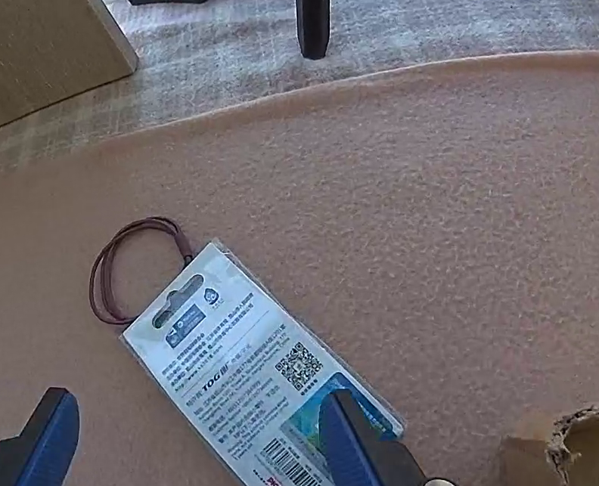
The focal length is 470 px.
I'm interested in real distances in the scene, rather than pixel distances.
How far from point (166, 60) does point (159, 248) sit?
12.7cm

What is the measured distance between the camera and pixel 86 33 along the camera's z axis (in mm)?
233

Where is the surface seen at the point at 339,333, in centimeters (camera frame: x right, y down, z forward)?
(1.6, 3.4, 17.4)

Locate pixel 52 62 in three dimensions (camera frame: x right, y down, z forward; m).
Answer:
(-0.147, -0.117, 0.246)

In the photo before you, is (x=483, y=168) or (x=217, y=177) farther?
(x=217, y=177)

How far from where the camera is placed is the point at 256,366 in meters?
0.167

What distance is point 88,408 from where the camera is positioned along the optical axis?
183mm

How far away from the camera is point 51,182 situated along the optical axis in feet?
0.797

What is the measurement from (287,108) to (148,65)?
4.16 inches

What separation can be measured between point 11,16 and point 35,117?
8.2 centimetres

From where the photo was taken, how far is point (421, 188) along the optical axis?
189 millimetres

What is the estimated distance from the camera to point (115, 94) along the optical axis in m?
0.261

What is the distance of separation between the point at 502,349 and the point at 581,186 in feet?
0.258

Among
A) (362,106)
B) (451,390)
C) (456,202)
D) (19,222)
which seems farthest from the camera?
(19,222)

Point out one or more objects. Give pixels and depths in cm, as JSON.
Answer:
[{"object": "flat packet", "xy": [248, 387], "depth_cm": 16.5}]

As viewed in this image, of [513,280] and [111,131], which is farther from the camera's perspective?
[111,131]

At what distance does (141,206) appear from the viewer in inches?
8.60

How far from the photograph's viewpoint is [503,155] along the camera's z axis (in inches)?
7.32
